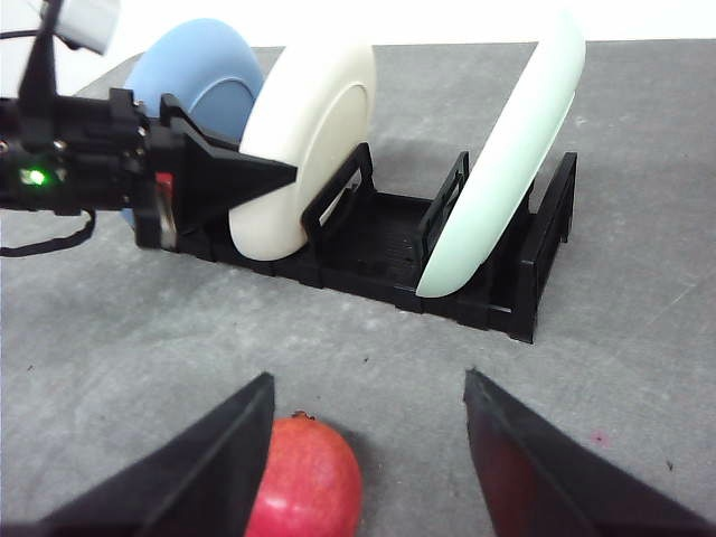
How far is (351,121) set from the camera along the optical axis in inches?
15.36

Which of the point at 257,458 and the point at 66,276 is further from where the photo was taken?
the point at 66,276

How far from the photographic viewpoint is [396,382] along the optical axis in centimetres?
35.1

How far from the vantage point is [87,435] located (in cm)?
37.3

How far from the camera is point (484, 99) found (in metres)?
0.59

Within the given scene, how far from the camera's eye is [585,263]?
1.276 feet

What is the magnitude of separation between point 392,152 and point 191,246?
232mm

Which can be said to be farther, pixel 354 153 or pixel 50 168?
pixel 354 153

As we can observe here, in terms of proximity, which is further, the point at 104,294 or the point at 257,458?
the point at 104,294

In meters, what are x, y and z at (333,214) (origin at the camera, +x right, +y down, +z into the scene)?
(-0.031, -0.048, 0.455)

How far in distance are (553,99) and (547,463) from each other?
21.1cm

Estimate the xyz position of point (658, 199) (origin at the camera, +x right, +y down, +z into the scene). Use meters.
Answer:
(0.240, -0.056, 0.420)

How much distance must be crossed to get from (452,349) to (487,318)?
3.3cm

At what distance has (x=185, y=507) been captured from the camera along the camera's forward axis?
7.5cm

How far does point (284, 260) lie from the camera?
43.2cm

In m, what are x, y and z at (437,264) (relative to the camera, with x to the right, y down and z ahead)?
(0.039, -0.001, 0.280)

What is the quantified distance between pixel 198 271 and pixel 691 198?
43.3 centimetres

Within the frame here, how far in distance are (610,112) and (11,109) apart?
0.51 m

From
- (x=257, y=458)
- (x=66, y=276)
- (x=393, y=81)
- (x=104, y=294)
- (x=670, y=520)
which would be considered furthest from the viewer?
(x=393, y=81)

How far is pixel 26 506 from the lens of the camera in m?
0.34

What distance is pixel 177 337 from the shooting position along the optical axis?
1.392 ft

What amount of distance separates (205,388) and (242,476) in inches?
11.90

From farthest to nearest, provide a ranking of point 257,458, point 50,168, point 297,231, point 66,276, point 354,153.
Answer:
1. point 66,276
2. point 354,153
3. point 297,231
4. point 50,168
5. point 257,458
